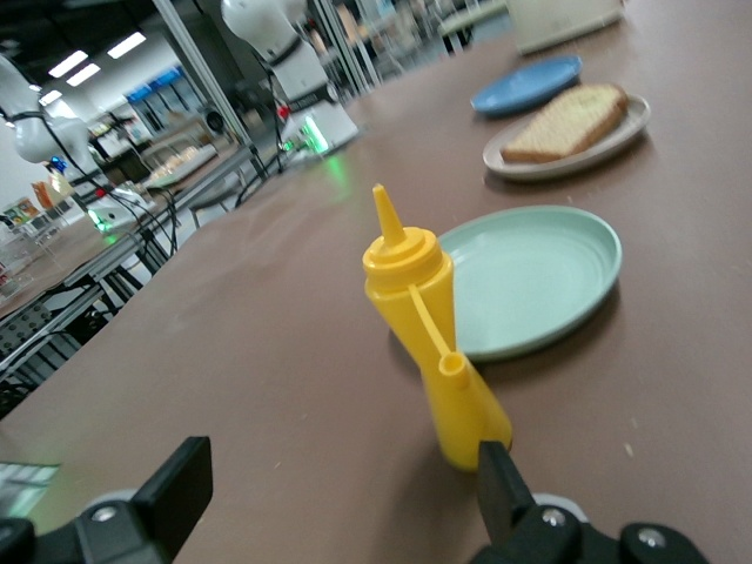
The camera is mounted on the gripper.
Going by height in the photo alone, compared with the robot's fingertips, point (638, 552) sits lower.
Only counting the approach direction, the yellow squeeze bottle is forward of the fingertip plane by 4.9 centimetres.
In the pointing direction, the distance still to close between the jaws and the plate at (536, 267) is 24.5 centimetres.
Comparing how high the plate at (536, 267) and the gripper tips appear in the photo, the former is higher.
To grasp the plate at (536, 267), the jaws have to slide right.
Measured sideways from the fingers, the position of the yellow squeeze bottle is 2.3 centimetres to the right.
